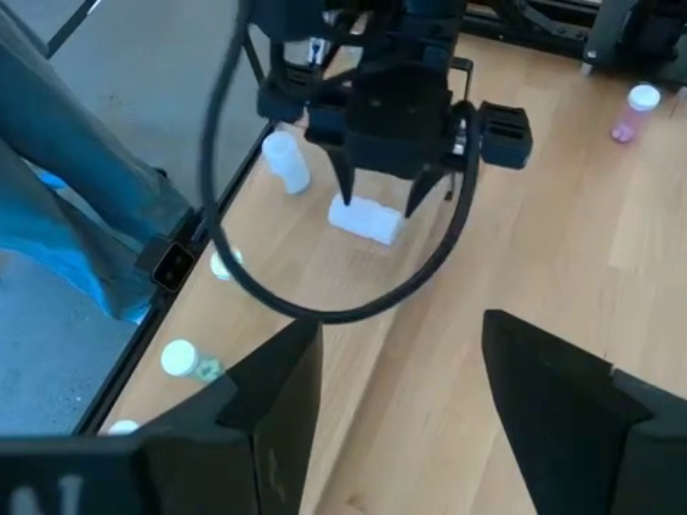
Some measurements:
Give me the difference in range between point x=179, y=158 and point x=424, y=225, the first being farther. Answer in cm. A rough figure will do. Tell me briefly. In this image, point x=179, y=158 is behind point x=424, y=225 by roughly 126 centimetres.
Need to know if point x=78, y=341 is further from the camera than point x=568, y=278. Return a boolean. True
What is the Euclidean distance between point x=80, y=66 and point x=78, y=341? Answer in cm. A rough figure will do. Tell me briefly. In the real scene, point x=80, y=66 and point x=78, y=341 are separated by 122 centimetres, point to point.
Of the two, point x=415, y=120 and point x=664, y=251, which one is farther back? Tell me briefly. Of point x=415, y=120 and point x=664, y=251, the one sitting further away is point x=664, y=251.
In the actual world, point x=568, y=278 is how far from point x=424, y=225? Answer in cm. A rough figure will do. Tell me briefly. Taking depth into account, point x=568, y=278 and point x=424, y=225 are 15 centimetres apart.
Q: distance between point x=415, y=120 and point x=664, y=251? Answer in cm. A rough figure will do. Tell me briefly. In the real scene, point x=415, y=120 and point x=664, y=251 are separated by 33 centimetres, point to point.
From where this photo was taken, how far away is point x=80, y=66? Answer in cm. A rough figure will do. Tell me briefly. In camera coordinates, point x=80, y=66 has a depth of 198 centimetres.
